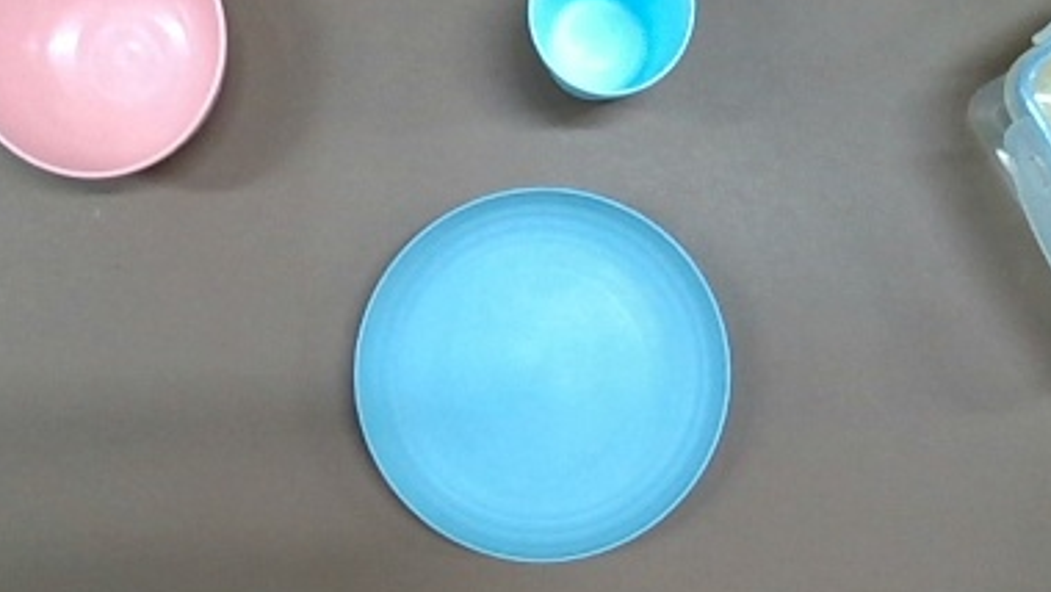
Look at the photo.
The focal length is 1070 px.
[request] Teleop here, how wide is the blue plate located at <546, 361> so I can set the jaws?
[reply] 0.202 meters
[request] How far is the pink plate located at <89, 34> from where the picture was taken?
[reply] 0.557 meters
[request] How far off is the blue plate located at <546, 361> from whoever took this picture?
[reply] 0.590 meters
